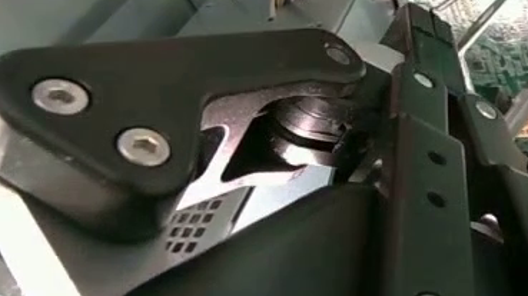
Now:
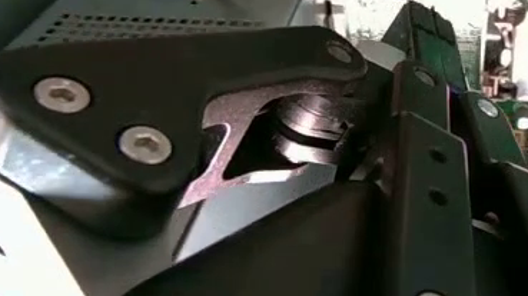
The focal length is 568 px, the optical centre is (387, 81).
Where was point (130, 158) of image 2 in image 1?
on the gripper
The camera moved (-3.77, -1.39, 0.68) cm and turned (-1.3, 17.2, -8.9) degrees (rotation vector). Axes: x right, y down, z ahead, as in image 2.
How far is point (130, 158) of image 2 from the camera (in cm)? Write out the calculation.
Same point in image 1: it moves with the camera, so can't triangulate
Estimated depth ≈ 7.0 cm
